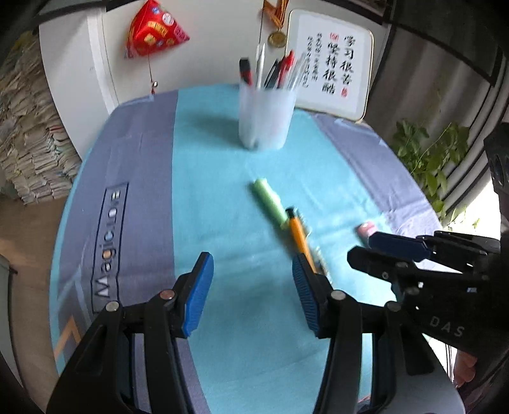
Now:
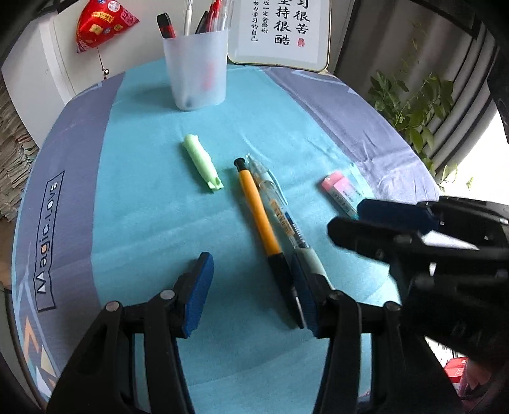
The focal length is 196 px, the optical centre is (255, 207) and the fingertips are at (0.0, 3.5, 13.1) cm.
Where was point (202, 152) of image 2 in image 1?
[273, 195]
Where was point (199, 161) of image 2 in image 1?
[271, 204]
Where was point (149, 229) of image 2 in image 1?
[231, 254]
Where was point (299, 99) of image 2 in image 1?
[342, 151]
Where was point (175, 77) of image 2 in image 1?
[246, 120]
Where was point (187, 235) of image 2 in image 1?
[267, 261]
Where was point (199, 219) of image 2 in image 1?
[276, 250]
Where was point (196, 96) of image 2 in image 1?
[263, 140]
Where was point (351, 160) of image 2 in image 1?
[380, 210]
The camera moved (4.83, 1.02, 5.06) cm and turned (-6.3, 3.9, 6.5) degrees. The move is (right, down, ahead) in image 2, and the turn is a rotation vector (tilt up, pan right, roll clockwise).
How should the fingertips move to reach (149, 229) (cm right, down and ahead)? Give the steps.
Same point in image 1: (231, 254)
Lens distortion: too large to triangulate
Depth ≈ 12.8 cm
Right of the camera ≈ -7.9 cm
Down from the camera ≈ 1.6 cm
From the fingertips = (right, down, depth) - fingertips = (-7.9, 1.6, 12.8) - (0.0, 3.5, 13.1) = (-7.9, -1.9, -0.3) cm
Would closing now pinch that exact spot? no
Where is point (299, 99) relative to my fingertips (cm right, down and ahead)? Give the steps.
Same point in image 1: (342, 151)
Lens distortion: too large to triangulate
Depth ≈ 22.9 cm
Right of the camera ≈ 5.9 cm
Down from the camera ≈ -14.6 cm
From the fingertips = (right, down, depth) - fingertips = (5.9, -14.6, 22.9) - (0.0, 3.5, 13.1) = (5.9, -18.1, 9.8) cm
Would closing now pinch that exact spot? no
